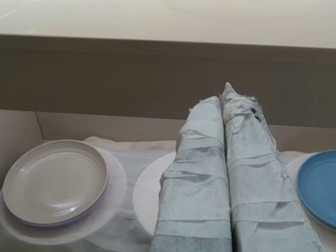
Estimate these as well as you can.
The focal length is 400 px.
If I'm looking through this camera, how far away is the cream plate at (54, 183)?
Roughly 75.1 cm from the viewpoint.
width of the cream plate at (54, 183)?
Close to 19.0 cm.
